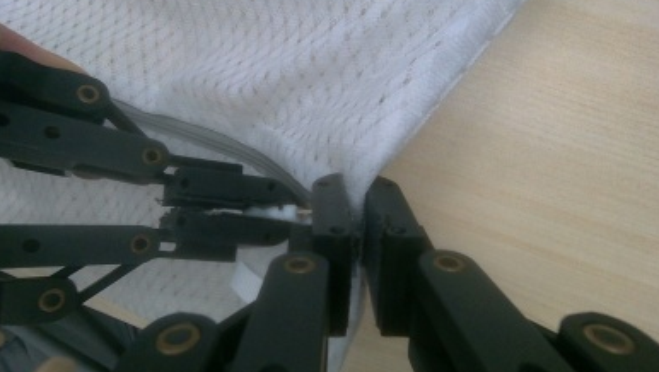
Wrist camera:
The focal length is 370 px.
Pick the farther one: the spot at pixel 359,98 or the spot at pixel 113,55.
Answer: The spot at pixel 113,55.
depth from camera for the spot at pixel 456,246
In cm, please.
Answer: Approximately 16.3 centimeters.
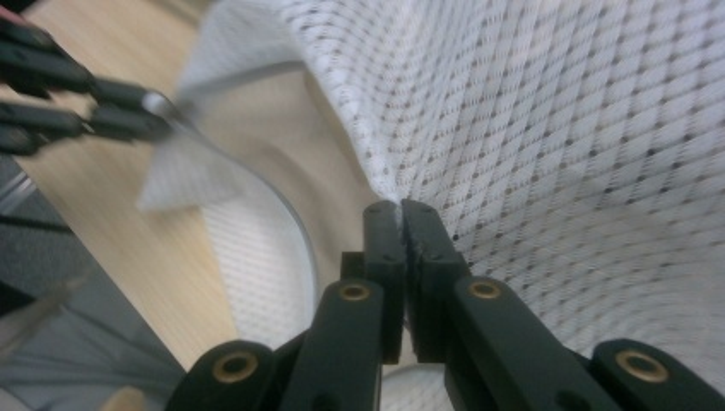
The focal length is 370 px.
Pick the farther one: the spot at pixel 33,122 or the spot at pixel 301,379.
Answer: The spot at pixel 33,122.
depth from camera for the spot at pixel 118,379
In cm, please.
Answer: Approximately 26.8 centimeters.
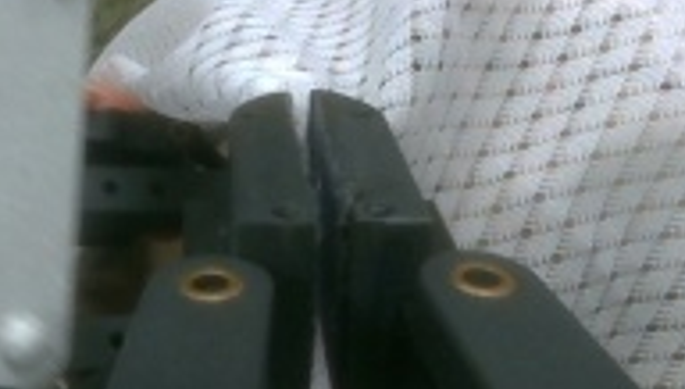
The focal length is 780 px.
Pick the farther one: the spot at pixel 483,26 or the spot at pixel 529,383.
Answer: The spot at pixel 483,26.
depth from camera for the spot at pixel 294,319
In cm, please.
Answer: Approximately 10.1 centimeters.
